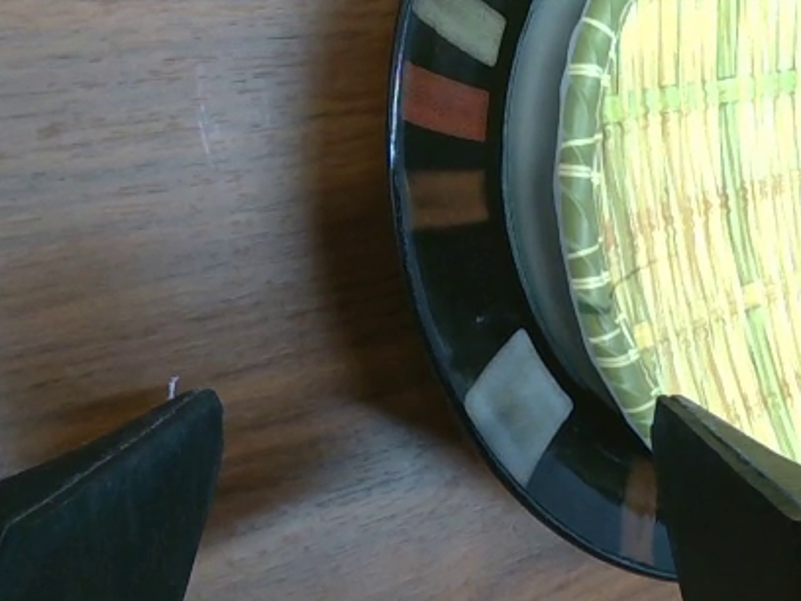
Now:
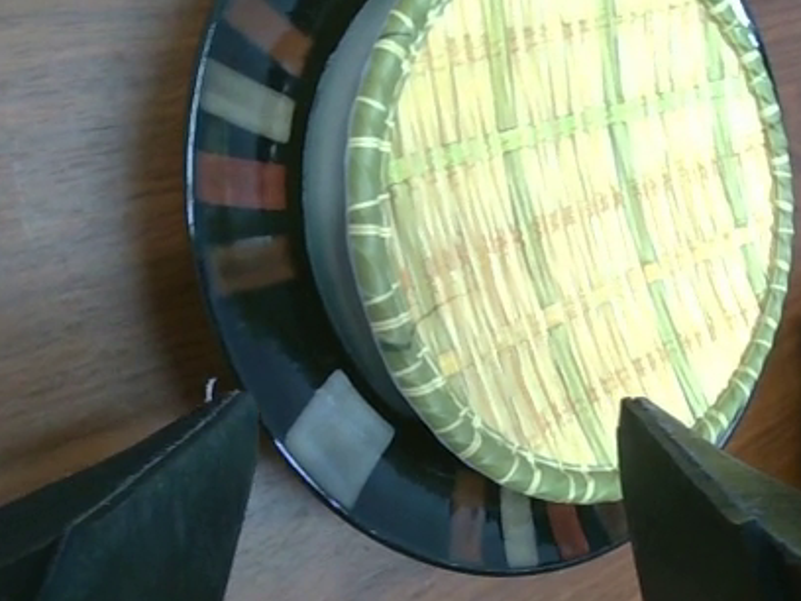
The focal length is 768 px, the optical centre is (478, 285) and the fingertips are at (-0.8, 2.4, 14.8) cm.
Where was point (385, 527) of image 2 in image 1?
[553, 507]
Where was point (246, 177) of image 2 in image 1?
[449, 99]
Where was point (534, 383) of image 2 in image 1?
[727, 370]
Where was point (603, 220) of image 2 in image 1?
out of view
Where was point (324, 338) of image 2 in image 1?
[511, 292]
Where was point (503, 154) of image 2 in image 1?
[719, 105]
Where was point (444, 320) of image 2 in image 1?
[642, 286]
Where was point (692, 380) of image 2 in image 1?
out of view
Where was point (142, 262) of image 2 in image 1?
[316, 189]
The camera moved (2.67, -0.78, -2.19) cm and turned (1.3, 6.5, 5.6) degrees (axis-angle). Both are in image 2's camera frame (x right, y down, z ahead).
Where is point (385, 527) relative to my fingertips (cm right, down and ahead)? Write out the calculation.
Match in image 1: (553, 507)
Lens distortion: small
With the camera's turn undone = (553, 507) rotated by (-1.3, -6.5, -5.6) degrees = (488, 520)
Shift in x = 488 - 385 = 103 px
Pixels from centre = 488 - 478 = 10 px
Depth = (focal length × move right - pixels from centre × move ahead) / shift = (768 × 2.67 - 10 × (-2.19)) / 103 = (2050.56 - (-21.9)) / 103 = 2072.46 / 103 = 20.1 cm
Right of the camera = (x - centre x) × depth / focal length = (385 - 478) × 20.1 / 768 = -2.4 cm
Down from the camera = (y - centre y) × depth / focal length = (527 - 285) × 20.1 / 768 = 6.3 cm
From the fingertips = (right, down, depth) - fingertips = (-2.4, 6.3, 20.1) - (-0.8, 2.4, 14.8) = (-1.6, 3.9, 5.3) cm
Between the fingers? no
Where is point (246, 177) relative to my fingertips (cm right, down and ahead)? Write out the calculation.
Match in image 1: (449, 99)
Lens distortion: small
With the camera's turn undone = (449, 99) rotated by (-1.3, -6.5, -5.6) degrees = (344, 123)
Shift in x = 344 - 246 = 98 px
Pixels from centre = 344 - 478 = -134 px
Depth = (focal length × move right - pixels from centre × move ahead) / shift = (768 × 2.67 - (-134) × (-2.19)) / 98 = (2050.56 - 293.46) / 98 = 1757.1 / 98 = 17.9 cm
Right of the camera = (x - centre x) × depth / focal length = (246 - 478) × 17.9 / 768 = -5.4 cm
Down from the camera = (y - centre y) × depth / focal length = (177 - 285) × 17.9 / 768 = -2.5 cm
From the fingertips = (right, down, depth) - fingertips = (-5.4, -2.5, 17.9) - (-0.8, 2.4, 14.8) = (-4.6, -4.9, 3.1) cm
Between the fingers? no
